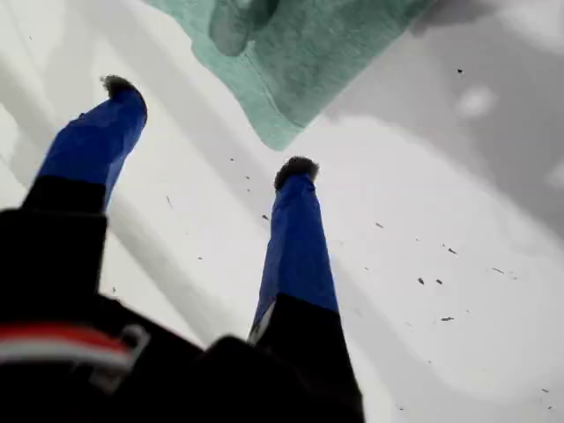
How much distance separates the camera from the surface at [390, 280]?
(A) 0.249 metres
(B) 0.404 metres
A
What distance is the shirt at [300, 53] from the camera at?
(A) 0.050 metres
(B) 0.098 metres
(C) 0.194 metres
C
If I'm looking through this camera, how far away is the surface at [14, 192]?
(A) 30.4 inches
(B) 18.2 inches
B
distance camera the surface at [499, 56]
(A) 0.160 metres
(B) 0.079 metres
A
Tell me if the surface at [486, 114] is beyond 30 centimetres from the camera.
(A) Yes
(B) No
B
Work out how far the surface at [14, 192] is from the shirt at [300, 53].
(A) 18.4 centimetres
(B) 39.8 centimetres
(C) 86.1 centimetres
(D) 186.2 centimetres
B
